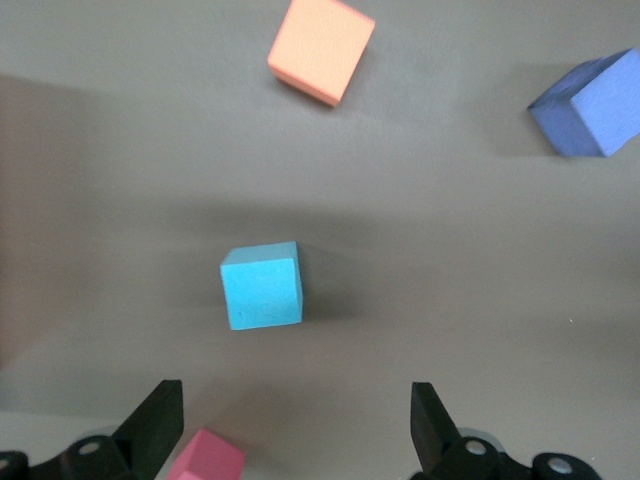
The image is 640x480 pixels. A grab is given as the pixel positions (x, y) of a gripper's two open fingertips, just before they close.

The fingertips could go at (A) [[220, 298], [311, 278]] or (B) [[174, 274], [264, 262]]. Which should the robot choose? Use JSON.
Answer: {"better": "A", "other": "finger_hits_object"}

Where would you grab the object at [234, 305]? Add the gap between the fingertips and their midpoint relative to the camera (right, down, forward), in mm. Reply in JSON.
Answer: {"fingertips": [[220, 288], [310, 278]], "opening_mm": 82, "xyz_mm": [-53, 36, 354]}

